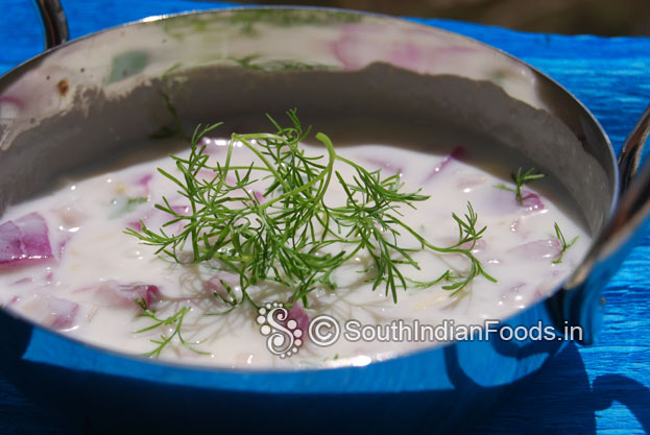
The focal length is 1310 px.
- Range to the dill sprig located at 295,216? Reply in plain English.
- Relative to the camera, the dill sprig located at 295,216 sits at a depth of 27.7 cm.
